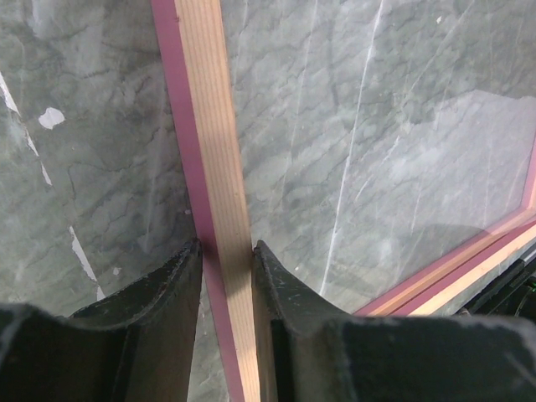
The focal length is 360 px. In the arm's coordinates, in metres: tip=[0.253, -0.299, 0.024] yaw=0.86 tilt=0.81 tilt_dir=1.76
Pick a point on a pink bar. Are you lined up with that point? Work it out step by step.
Pink bar: at (178, 71)
Spot straight below the gripper: (226, 245)
Offset right in the picture ≈ -0.018 m
Offset up in the picture ≈ 0.067 m
Picture right, in the arm's axes = (cos(yaw), sin(yaw)) = (cos(0.86), sin(0.86)) = (0.652, 0.758)
Picture up, in the arm's axes = (-sin(yaw), cos(yaw)) = (-0.758, 0.652)
Move = offset right * picture right + offset up * picture up = -0.018 * (0.652, 0.758) + 0.067 * (-0.758, 0.652) = (-0.063, 0.030) m
Goal = tip + move = (0.253, -0.299) + (-0.063, 0.030) = (0.190, -0.269) m
Length of the move = sqrt((-0.063)^2 + 0.030^2) = 0.070 m
Lined up (within 0.02 m)? 0.070 >= 0.02, so no
